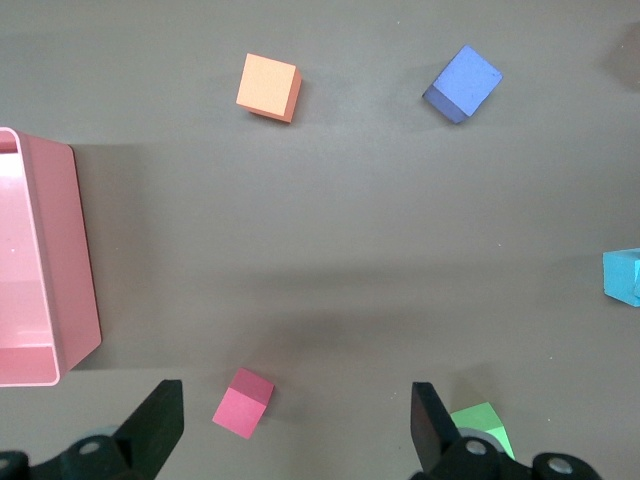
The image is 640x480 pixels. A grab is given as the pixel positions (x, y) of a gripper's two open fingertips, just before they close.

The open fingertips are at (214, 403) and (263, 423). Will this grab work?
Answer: Yes

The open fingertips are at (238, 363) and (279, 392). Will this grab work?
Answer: No

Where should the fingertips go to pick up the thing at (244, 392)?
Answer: [[220, 389], [268, 413]]

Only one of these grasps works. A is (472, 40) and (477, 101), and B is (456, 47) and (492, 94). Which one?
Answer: B

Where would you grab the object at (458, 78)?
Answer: [[435, 65], [484, 108]]

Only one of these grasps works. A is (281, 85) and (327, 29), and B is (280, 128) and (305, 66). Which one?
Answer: B

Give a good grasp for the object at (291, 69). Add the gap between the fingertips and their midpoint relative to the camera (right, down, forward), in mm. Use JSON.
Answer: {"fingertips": [[266, 122], [273, 57]], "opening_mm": 79, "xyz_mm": [-67, -194, 487]}

